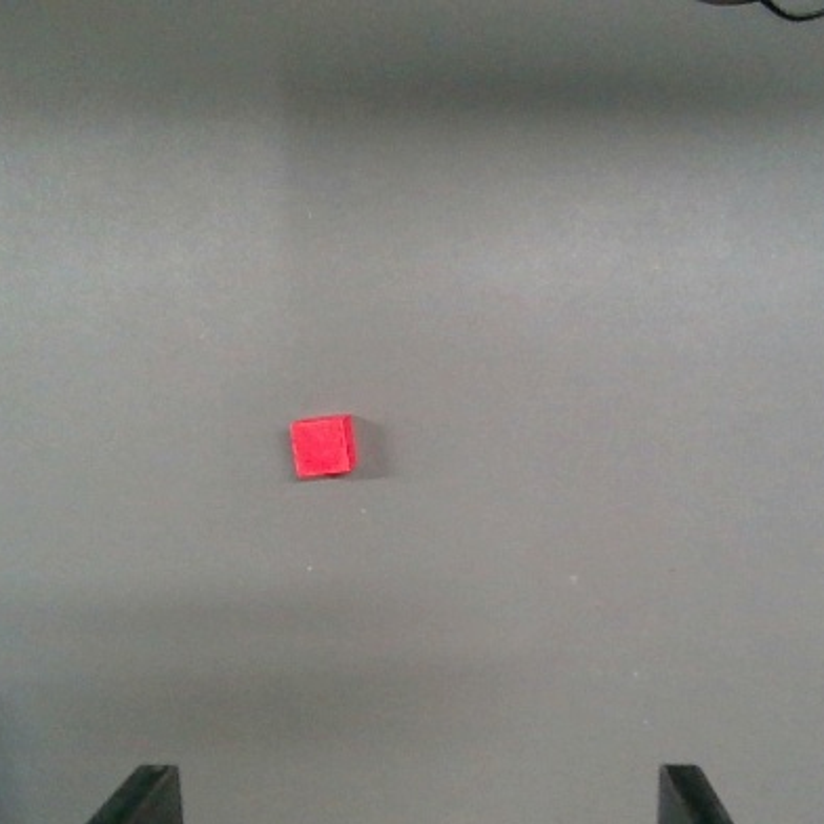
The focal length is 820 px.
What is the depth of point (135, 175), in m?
0.55
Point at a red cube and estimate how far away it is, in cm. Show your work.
Pixel: (322, 440)
Opposite edges: (320, 416), (328, 477)
Size in pixels = √((328 − 320)² + (477 − 416)²) = 62 px
True size ≈ 4.1 cm
Distance = focal length × true size ÷ size in pixels = 820 × 4.1 ÷ 62 = 54.2 cm
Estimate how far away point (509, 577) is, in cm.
59.3
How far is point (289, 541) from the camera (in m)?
0.59
